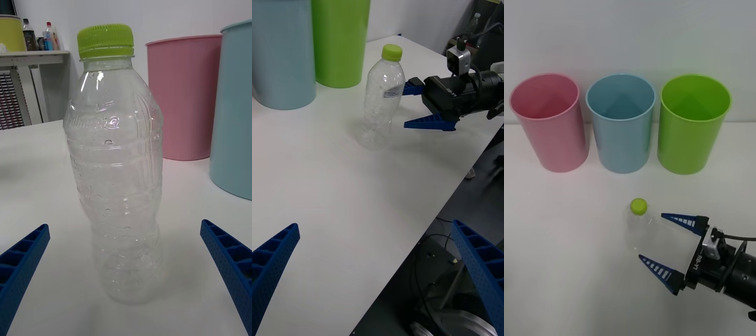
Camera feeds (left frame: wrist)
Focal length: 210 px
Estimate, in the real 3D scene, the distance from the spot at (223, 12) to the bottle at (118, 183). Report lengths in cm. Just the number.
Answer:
54.4
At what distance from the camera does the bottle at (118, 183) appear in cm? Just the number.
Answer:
12.0
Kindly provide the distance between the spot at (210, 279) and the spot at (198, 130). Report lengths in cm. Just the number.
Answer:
28.2
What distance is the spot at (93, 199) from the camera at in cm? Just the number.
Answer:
12.9
